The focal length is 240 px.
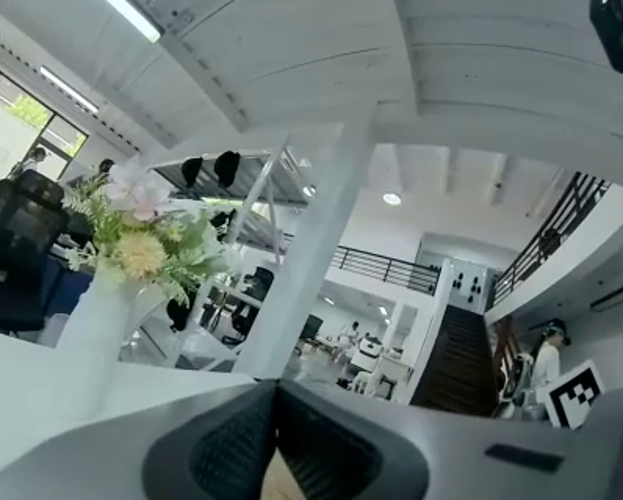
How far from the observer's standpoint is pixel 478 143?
1508mm

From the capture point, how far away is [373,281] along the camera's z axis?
656.3cm

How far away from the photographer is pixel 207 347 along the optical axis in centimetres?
137.0

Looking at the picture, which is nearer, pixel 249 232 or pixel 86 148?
pixel 249 232

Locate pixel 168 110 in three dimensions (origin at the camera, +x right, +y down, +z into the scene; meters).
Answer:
(-2.023, -2.107, 2.797)

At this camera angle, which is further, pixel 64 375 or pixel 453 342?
pixel 453 342

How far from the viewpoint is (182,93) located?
2406mm

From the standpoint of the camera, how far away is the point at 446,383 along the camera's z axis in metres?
3.511

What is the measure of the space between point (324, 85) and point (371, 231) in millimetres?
5944

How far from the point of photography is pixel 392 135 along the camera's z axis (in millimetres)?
1818

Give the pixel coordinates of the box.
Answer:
(293, 499)

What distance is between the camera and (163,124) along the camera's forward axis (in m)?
3.175

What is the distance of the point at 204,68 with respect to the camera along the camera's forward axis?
1.958 metres

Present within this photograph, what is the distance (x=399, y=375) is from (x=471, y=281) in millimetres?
6606

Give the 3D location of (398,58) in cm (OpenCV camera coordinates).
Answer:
(59.5, -121.5, 128.0)

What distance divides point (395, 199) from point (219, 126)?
16.882 feet

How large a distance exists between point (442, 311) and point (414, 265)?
429.7cm

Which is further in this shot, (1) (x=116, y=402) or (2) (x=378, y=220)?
(2) (x=378, y=220)
